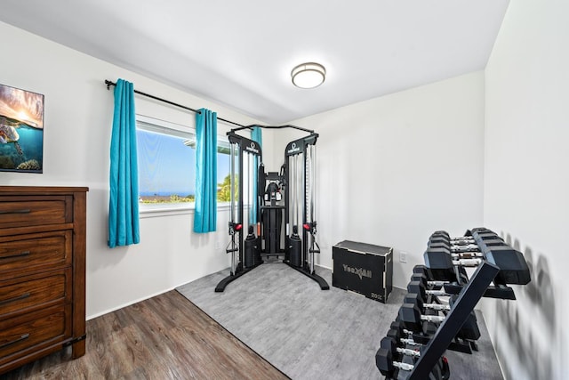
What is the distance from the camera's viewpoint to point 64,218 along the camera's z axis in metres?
1.43

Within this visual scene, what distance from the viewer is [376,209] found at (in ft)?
8.96

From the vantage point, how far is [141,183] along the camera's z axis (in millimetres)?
2396

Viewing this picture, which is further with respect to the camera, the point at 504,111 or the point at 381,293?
the point at 381,293

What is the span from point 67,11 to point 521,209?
3.20m

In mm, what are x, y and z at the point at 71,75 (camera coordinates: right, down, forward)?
(-1954, -1052, 1862)

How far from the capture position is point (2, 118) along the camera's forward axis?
149cm

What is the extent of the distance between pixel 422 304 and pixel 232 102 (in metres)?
3.05

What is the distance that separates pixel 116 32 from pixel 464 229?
375 centimetres

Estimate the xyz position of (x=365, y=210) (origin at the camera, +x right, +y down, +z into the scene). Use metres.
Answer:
(1.13, 0.28, 2.82)

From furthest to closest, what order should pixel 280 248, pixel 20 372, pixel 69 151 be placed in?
1. pixel 280 248
2. pixel 69 151
3. pixel 20 372

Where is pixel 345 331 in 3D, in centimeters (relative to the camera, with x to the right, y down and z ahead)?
(53, 123, 177)

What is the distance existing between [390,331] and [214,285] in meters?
2.18

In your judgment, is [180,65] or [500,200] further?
[180,65]

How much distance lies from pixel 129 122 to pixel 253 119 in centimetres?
195

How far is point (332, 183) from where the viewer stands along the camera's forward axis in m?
3.17

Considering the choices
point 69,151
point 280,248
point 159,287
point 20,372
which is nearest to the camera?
point 20,372

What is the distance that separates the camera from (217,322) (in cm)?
188

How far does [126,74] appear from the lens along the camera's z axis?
2178 mm

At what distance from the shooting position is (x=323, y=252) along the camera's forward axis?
3277 millimetres

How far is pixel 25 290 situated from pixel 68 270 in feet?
0.68

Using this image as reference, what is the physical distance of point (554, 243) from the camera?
80 centimetres
